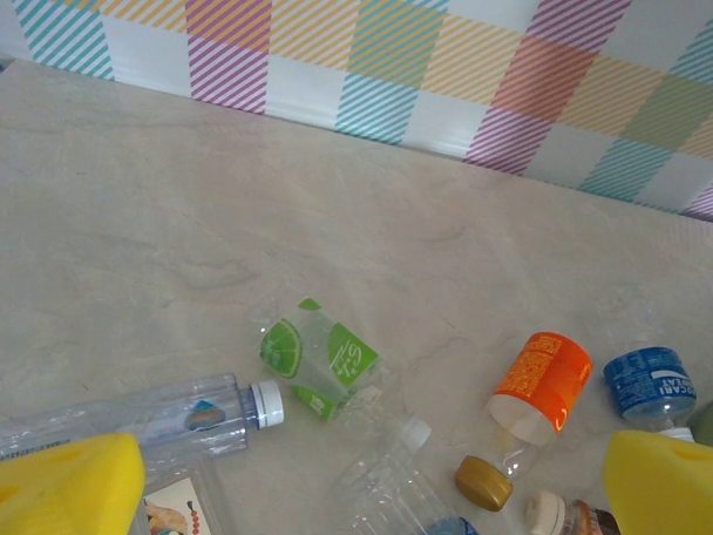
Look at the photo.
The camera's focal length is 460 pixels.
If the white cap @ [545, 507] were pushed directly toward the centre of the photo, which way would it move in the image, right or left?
left

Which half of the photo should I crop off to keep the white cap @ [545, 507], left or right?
left

